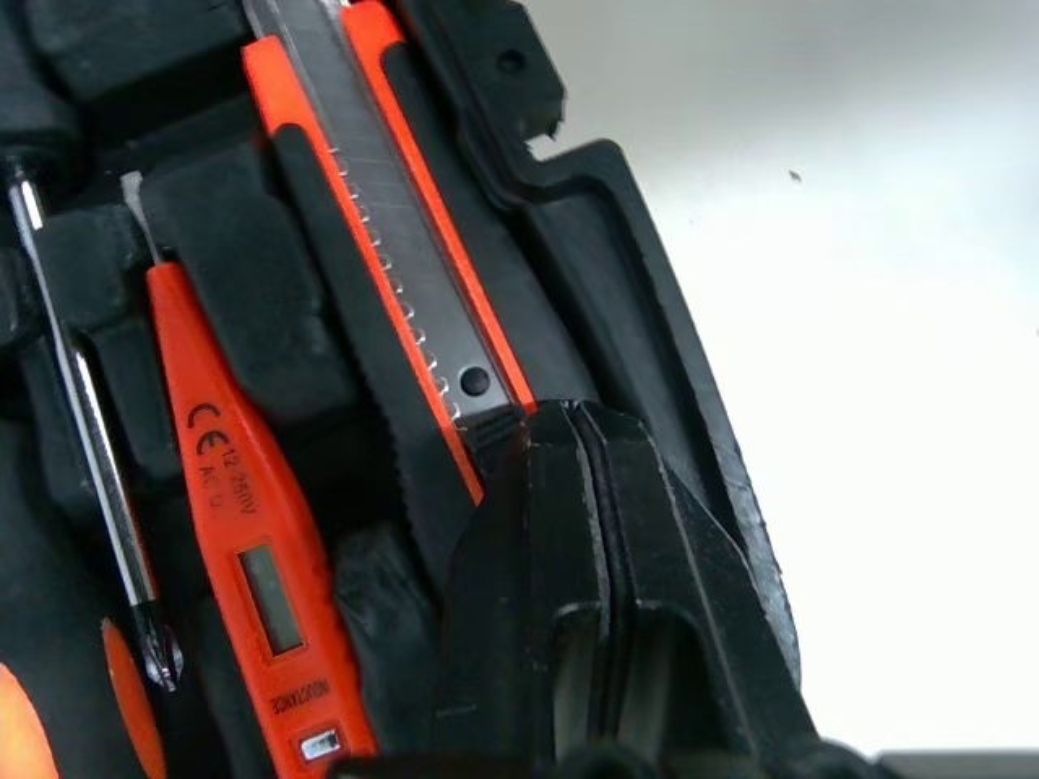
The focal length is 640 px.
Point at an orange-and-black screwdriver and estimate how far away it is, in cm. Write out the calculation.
Pixel: (262, 547)
Opposite edges: (187, 487), (283, 455)
Span in the image = √((283 − 187)² + (487 − 455)²) = 101 px
Actual span ≈ 1.4 cm
Depth = focal length × actual span ÷ span in the image = 640 × 1.4 ÷ 101 = 8.9 cm
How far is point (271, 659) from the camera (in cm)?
9.2
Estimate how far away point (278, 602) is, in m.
0.093
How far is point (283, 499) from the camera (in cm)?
9.5
